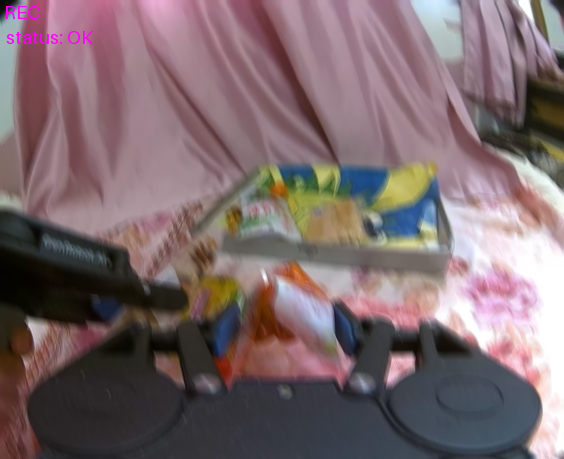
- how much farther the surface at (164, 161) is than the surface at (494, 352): 39.7 centimeters
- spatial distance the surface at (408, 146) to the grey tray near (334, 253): 35.6 centimeters
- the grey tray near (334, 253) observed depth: 30.0 centimeters
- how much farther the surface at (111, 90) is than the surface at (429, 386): 40.8 centimeters
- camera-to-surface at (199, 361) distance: 6.5 centimeters
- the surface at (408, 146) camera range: 49.3 centimeters
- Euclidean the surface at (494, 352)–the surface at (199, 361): 26.3 centimeters
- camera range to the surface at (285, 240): 31.4 centimeters
